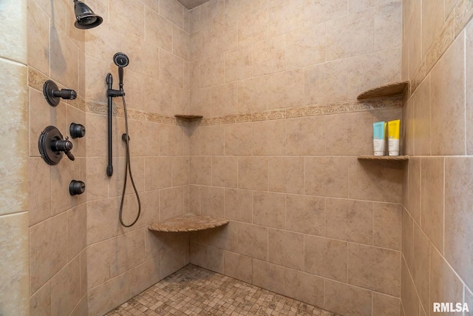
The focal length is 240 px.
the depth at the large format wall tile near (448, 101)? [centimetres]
roughly 76.1 centimetres
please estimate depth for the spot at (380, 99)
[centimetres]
roughly 134.9 centimetres
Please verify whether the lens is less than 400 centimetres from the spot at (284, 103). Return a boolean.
true
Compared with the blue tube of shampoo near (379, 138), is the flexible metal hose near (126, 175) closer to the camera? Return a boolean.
false
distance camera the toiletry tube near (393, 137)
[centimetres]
roughly 122.5 centimetres
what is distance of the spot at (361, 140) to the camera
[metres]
roughly 1.395 metres
